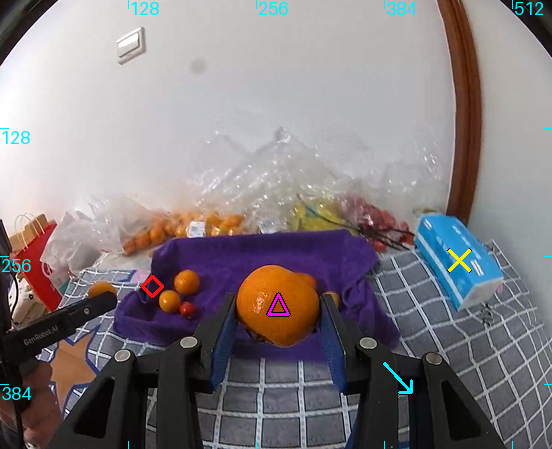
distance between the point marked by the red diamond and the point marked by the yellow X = 453 mm
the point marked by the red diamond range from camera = 313 mm
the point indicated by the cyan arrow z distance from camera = 54 mm
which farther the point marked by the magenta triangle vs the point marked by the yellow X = the point marked by the yellow X
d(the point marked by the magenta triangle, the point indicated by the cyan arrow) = 68 mm
